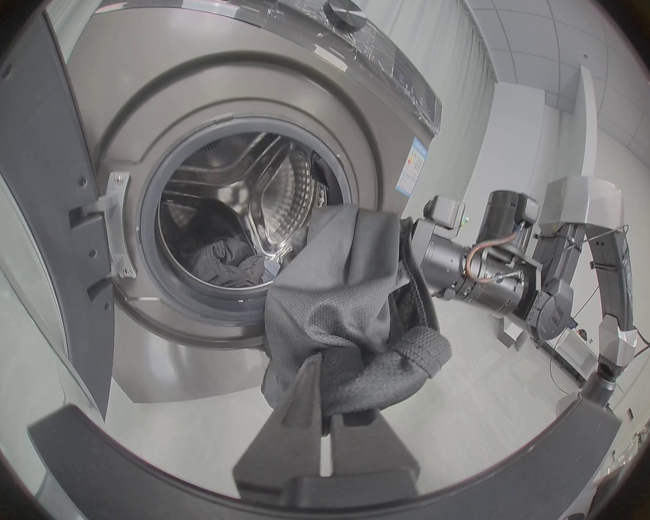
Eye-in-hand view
Between point (460, 292) and point (426, 414), how far is it? Give it in millimetres.
Around 686mm.
Between point (351, 159) and point (262, 362), how far is it? Give it in millimetres.
Around 461mm.
Between point (330, 94) and point (447, 169), how far is it? Give it in millimetres.
Around 1744mm.
Say the depth of point (447, 169). Give it in millimetres.
Around 1393mm.
Distance of point (426, 414) from the lens? Give it in millimetres.
Around 506mm.
Could you estimate how far point (351, 159) is from the camera? Give it in millimetres.
Around 262mm.
